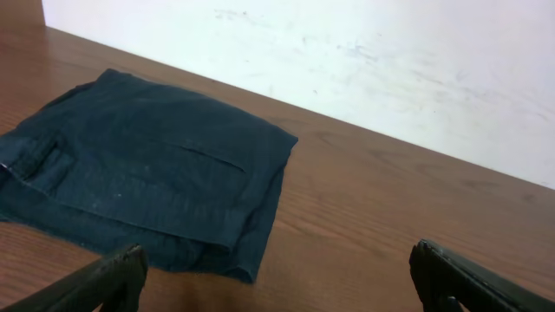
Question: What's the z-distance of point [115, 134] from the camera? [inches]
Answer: 11 in.

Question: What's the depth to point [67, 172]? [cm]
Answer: 24 cm.

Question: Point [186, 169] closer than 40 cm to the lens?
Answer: Yes.

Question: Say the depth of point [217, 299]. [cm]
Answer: 23 cm.

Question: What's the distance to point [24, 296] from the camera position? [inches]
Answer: 8 in.

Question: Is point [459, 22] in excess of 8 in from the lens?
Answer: Yes.

